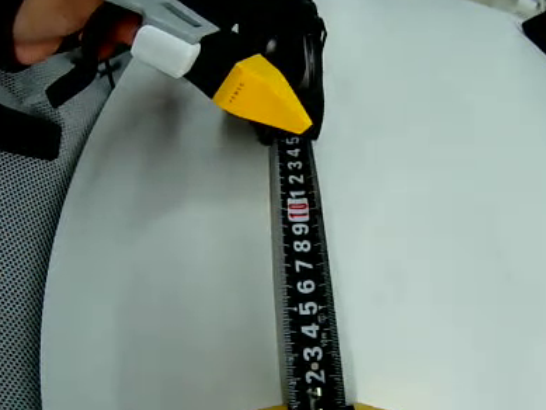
depth of the spot at (270, 395) (centimetres): 12
depth reading for the spot at (507, 277) (centimetres): 13
the spot at (208, 318) range from camera (centimetres): 14
shallower of the spot at (470, 113) and the spot at (477, 257): spot at (477, 257)
measured depth of the spot at (396, 38) (centimetres): 25
estimated 3D distance, the spot at (396, 38) to the spot at (507, 277) (centimetres): 25
range to the spot at (96, 138) (centimetres): 24
